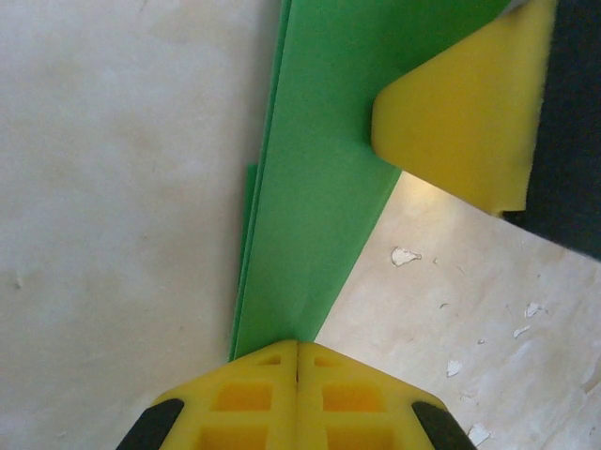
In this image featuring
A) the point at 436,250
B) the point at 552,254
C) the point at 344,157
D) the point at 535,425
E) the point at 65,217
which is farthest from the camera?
the point at 535,425

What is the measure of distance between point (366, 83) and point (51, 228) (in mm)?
73

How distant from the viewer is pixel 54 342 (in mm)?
68

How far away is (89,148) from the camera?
0.07 m

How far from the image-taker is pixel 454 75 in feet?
0.21

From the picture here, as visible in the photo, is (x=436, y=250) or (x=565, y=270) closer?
(x=436, y=250)

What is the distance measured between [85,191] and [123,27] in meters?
0.03

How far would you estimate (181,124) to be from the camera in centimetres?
7.1

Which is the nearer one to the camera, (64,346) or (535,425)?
(64,346)

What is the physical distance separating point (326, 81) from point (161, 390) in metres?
0.08

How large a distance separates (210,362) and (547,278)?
0.463ft

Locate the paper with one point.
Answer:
(324, 169)

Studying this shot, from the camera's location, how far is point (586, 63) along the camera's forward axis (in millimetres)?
50

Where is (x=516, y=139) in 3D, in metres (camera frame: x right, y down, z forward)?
(0.035, -0.014, 0.057)

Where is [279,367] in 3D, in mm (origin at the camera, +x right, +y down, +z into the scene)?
(-3, 29, 77)

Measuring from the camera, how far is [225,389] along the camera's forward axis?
0.230 ft

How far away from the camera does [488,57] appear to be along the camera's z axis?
0.06m

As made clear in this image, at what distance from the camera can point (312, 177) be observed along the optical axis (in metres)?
0.09
